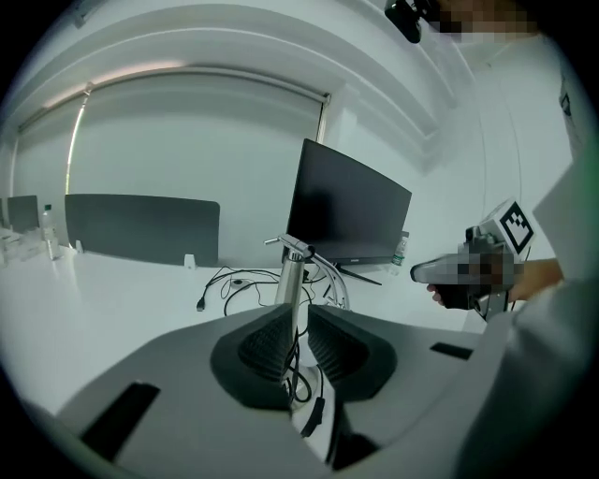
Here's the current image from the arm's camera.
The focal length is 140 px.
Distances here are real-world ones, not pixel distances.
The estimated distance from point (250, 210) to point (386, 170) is 851 mm.
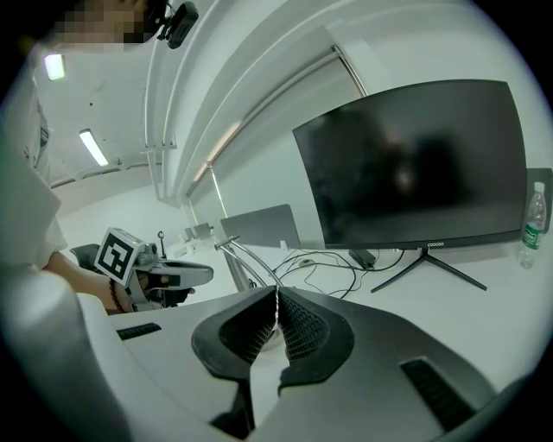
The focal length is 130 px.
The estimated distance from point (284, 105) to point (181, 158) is 1642 mm.
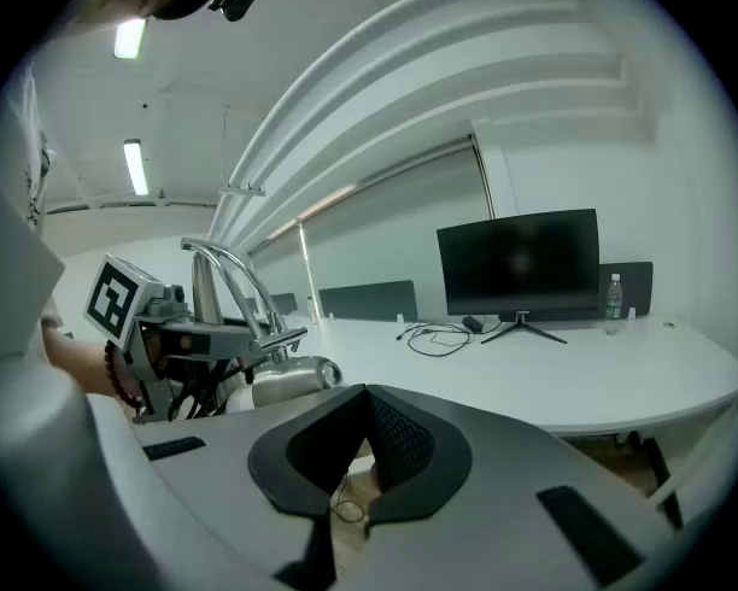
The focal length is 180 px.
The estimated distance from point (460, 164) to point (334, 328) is 1310 mm.
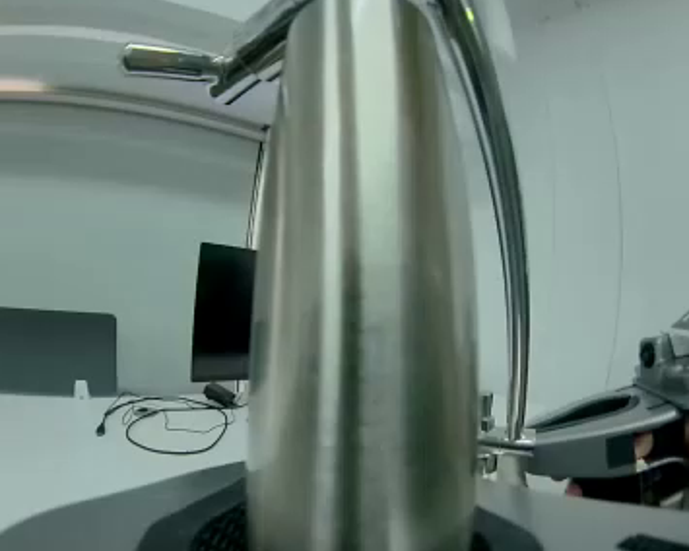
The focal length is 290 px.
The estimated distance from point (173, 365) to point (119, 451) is 553 mm.
